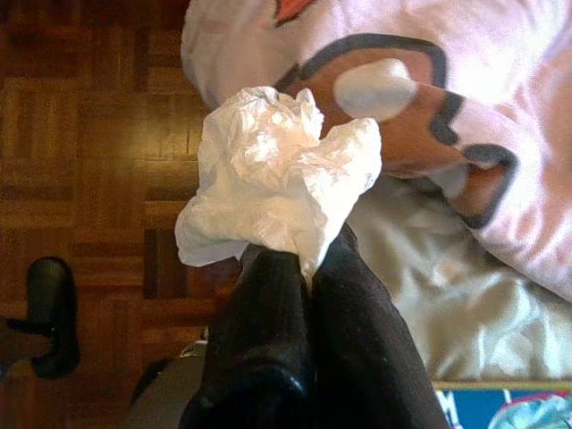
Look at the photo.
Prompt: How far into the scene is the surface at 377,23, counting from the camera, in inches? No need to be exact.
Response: It's roughly 7 in from the lens.

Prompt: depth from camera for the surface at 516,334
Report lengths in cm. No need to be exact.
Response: Around 22 cm.

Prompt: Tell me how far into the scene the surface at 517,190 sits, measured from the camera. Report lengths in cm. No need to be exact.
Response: Its depth is about 19 cm.

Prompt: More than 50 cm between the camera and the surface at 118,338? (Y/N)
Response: Y

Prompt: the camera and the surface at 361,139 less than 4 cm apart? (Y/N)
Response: N

